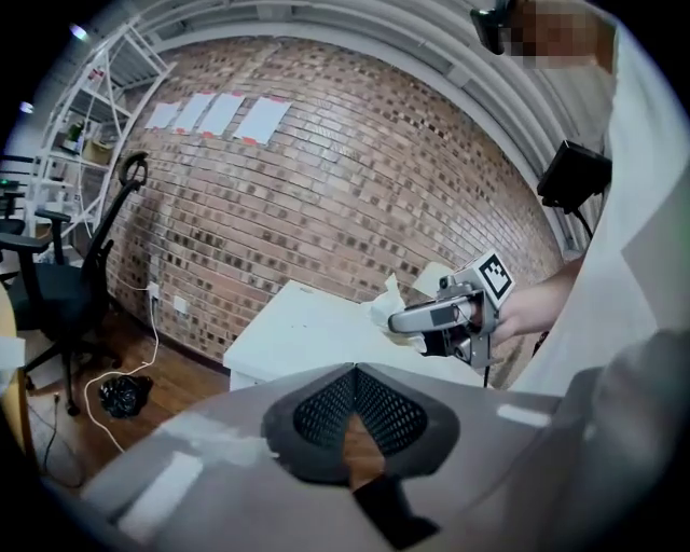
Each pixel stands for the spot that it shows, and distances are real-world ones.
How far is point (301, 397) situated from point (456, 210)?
3.860 feet

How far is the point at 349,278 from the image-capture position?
0.85m

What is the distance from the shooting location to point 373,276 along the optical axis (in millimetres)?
871

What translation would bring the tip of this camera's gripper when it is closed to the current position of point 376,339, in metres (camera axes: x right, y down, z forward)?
(0.082, 0.142, 0.418)

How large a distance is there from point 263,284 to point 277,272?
99 millimetres

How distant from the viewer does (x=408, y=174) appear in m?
0.79

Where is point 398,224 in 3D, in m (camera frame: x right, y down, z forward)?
(0.261, -0.305, 0.835)

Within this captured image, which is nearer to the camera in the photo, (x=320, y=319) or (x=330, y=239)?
(x=320, y=319)

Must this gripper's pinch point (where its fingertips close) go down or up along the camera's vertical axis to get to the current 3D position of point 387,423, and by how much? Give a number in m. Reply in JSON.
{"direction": "down", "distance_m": 0.024}

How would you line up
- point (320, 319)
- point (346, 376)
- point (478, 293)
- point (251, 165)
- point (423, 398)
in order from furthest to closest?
point (251, 165) → point (320, 319) → point (478, 293) → point (346, 376) → point (423, 398)

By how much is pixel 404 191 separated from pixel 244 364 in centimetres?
97.8

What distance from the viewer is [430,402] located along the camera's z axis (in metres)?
0.06

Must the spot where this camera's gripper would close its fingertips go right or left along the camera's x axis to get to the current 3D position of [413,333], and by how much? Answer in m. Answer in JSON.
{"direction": "right", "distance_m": 0.067}

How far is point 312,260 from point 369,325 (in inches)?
16.60

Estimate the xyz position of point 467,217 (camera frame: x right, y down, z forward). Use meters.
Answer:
(0.768, -0.420, 0.894)

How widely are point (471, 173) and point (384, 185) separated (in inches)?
27.41

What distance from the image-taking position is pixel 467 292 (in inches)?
7.37

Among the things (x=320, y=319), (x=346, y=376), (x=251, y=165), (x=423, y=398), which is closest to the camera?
(x=423, y=398)

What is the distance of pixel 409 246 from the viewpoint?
34.22 inches

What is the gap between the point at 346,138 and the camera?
0.70 m

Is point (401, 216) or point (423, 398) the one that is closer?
point (423, 398)

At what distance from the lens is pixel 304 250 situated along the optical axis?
78.5cm

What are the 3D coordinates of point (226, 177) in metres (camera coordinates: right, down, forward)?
(-0.635, -0.537, 0.638)

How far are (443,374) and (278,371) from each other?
0.48 m

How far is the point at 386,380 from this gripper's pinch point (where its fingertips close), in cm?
2.8

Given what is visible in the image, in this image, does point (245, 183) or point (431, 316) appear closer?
point (431, 316)

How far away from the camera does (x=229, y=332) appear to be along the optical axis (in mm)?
793
